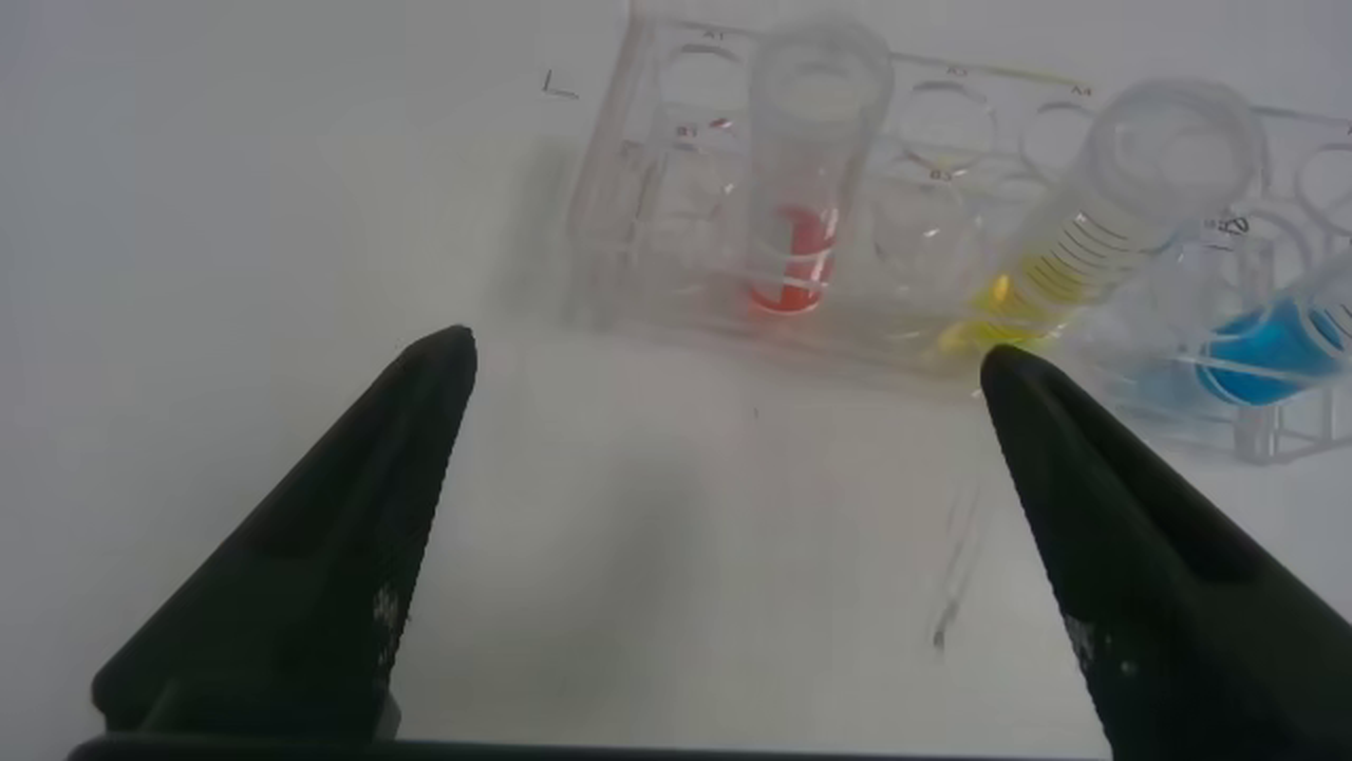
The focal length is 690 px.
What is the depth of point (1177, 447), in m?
0.235
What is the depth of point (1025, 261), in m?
0.189
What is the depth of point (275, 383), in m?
0.266
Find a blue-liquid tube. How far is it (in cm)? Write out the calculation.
Pixel: (1289, 339)
Endpoints: (1267, 305), (1316, 384)
Apparent size = √((1316 − 1267)² + (384 − 305)²) = 93 px
Actual size ≈ 2.7 cm
Depth = focal length × actual size ÷ apparent size = 690 × 2.7 ÷ 93 = 20.0 cm
